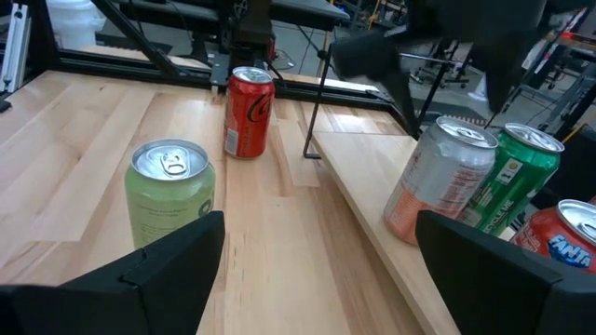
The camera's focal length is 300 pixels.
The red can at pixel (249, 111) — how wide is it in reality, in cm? My estimate is 6.0 centimeters.
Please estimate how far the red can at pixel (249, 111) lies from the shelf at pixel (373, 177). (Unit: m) I'd say 0.190 meters.
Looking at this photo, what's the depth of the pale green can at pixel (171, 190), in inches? The depth is 8.4 inches.
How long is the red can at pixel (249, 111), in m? It measures roughly 0.131 meters.
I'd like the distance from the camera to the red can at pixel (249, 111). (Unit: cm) Close to 40.6 centimeters.
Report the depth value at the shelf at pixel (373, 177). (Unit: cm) The depth is 40.3 centimeters.
